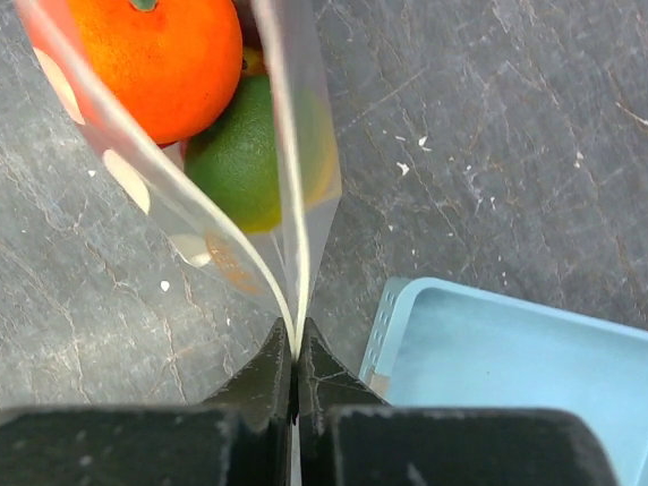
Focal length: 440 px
**Question:** After going 50 millimeters forward, am I still short of the light-blue basket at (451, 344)? Return JSON.
**Answer:** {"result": true}

**Question:** How much left-right adjustment before the fingers are lined up with the light-blue basket (mm)? No need to be exact. Return JSON. Count left as positive.
**Answer:** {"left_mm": -123}

**Question:** Report fingertip-to-orange fruit at (167, 56) range. Answer in mm. No need to be exact. Return JSON.
**Answer:** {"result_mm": 109}

